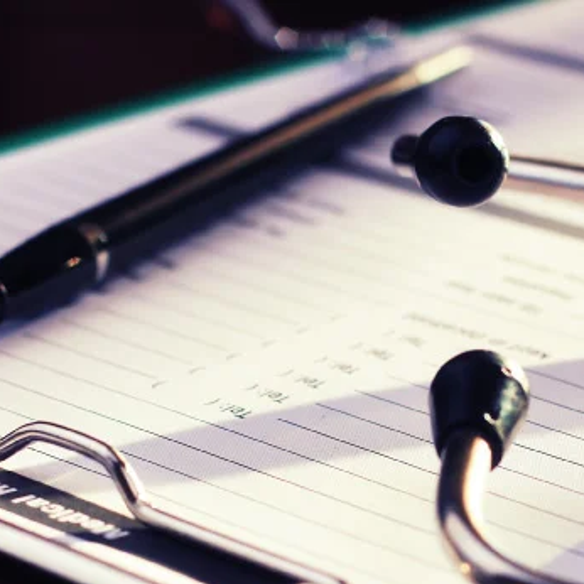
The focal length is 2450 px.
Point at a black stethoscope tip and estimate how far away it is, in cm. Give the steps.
Pixel: (456, 161)
Endpoints: (394, 149), (507, 169)
Span in pixels = √((507 - 394)² + (169 - 149)²) = 115 px
Physical span ≈ 1.8 cm
Depth = focal length × physical span / span in pixels = 2450 × 1.8 / 115 = 38.3 cm
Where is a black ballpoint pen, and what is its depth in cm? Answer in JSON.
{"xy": [171, 205], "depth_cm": 45.3}
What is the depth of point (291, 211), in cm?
47.2
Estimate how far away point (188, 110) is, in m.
0.527
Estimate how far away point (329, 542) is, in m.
0.344
